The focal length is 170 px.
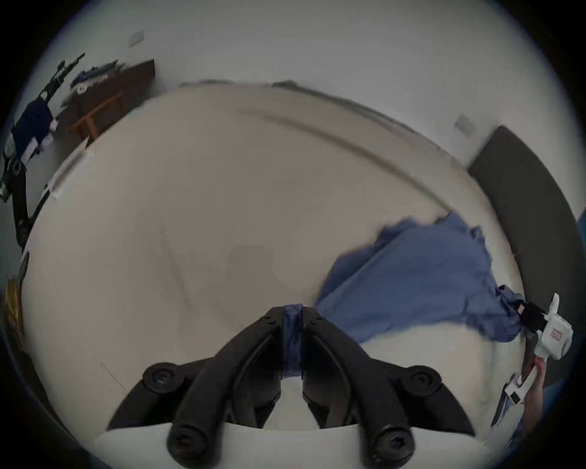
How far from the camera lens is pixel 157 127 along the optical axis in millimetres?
308

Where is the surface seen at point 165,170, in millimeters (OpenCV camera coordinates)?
(-218, -111, 231)

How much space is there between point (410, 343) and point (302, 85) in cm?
108.3

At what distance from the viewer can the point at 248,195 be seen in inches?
8.98

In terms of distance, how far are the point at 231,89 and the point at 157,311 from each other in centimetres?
79.3

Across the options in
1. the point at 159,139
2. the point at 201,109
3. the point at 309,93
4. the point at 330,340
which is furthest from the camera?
the point at 309,93

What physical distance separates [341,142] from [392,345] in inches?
15.83

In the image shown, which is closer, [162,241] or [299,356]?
[299,356]

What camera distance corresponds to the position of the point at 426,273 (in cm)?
19.9

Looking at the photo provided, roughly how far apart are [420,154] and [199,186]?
2.218 ft

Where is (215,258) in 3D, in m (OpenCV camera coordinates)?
(-0.084, 0.025, 0.176)

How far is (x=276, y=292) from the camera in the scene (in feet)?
0.552

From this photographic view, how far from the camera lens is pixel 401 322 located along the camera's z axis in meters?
0.160

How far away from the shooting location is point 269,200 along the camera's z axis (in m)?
0.230

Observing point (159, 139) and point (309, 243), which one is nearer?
point (309, 243)

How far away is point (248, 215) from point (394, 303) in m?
0.204

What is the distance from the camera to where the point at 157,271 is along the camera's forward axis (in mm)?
153

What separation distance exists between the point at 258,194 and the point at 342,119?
434 millimetres

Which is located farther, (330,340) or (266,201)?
(266,201)

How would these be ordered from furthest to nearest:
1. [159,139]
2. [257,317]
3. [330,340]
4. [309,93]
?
1. [309,93]
2. [159,139]
3. [257,317]
4. [330,340]

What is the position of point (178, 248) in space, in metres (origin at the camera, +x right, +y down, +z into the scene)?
(-0.133, 0.015, 0.172)

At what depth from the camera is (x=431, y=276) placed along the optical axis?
0.648 feet

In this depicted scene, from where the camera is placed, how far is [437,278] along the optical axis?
0.198 m
